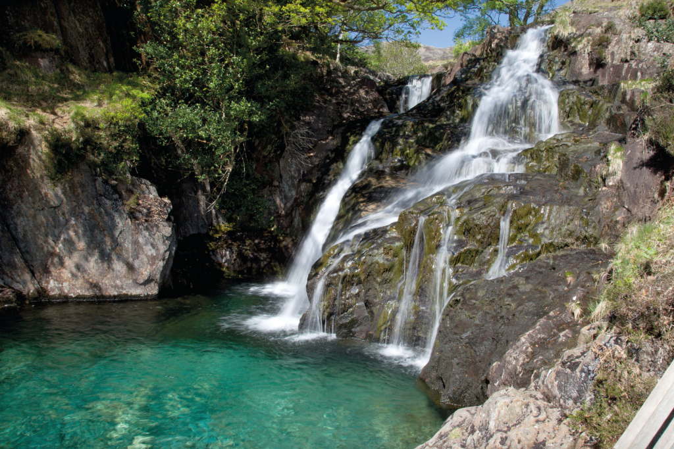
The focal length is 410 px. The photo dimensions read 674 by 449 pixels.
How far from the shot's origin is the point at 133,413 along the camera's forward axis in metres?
5.41

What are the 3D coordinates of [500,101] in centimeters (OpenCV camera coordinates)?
(465, -350, 1177)

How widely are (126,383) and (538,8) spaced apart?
2949cm

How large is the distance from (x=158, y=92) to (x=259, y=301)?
21.3ft

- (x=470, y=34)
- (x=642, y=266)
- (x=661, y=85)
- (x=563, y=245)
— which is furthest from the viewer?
(x=470, y=34)

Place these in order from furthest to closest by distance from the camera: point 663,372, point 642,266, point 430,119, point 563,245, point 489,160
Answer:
point 430,119 → point 489,160 → point 563,245 → point 642,266 → point 663,372

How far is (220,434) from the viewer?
4.99 meters

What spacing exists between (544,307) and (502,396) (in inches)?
74.9

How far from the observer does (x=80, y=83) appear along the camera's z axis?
11117 mm

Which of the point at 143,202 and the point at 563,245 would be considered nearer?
the point at 563,245

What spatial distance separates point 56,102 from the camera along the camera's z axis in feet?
33.7

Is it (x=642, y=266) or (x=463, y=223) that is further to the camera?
(x=463, y=223)

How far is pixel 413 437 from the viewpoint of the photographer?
4820mm

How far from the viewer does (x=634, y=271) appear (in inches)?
166

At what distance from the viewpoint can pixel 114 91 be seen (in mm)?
11102

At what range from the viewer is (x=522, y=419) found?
12.2 feet

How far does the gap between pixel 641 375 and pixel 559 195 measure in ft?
14.7

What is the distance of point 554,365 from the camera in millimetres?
4184

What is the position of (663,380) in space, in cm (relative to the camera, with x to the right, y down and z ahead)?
(218, 104, 278)

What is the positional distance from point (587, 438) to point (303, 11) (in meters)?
11.0

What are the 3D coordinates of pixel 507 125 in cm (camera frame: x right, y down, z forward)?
(467, -271, 1137)

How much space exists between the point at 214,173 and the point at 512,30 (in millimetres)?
11210

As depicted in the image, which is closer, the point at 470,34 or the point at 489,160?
the point at 489,160
